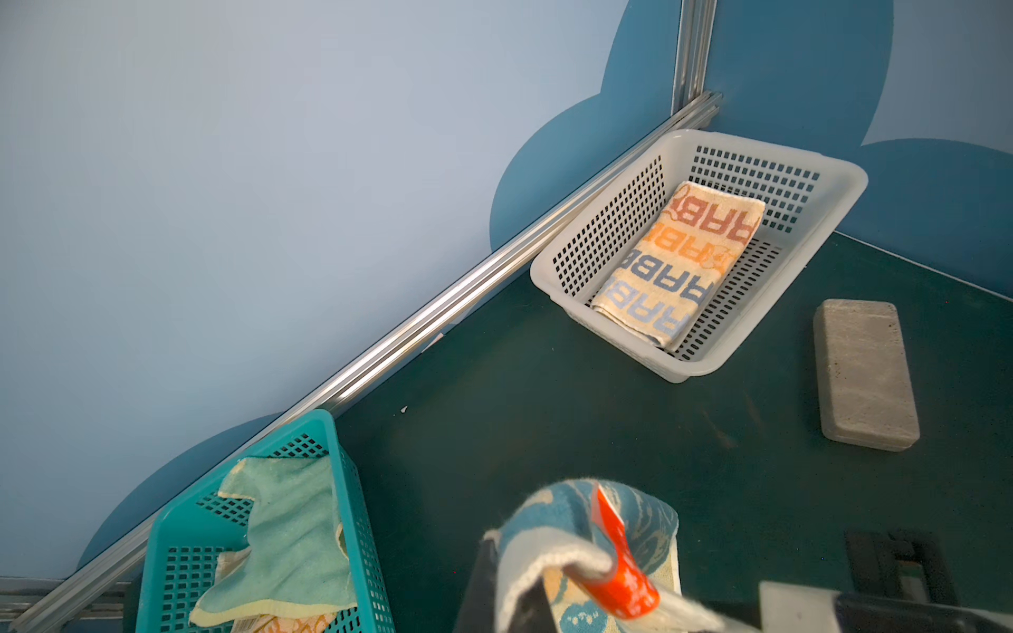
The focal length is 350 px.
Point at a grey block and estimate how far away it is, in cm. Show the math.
Pixel: (867, 399)
Edge pixels: (860, 300), (871, 447)
Size in pixels = sqrt((871 - 860)^2 + (447 - 300)^2) = 147 px
Actual size: about 16.4 cm
Distance from the camera = focal length * actual size / size in pixels = 350 * 16.4 / 147 = 39.0 cm
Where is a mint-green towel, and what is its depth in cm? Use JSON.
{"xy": [293, 576], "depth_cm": 41.8}
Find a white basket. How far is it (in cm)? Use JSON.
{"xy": [807, 185], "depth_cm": 45.5}
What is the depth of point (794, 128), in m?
0.519
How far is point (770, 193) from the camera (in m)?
0.492
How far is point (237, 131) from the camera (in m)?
0.315
